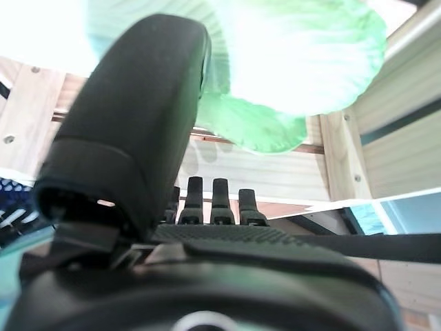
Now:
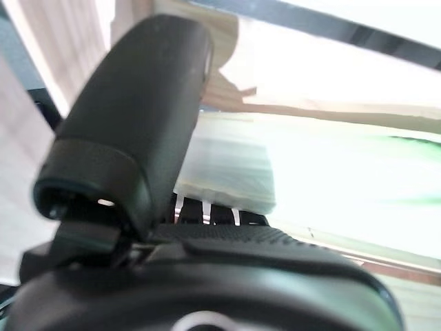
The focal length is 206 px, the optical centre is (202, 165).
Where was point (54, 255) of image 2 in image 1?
on the gripper
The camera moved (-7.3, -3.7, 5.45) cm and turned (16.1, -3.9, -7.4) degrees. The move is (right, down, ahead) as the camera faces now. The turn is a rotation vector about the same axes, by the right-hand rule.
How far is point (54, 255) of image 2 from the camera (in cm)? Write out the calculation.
Match in image 1: it moves with the camera, so can't triangulate
Depth ≈ 4.6 cm
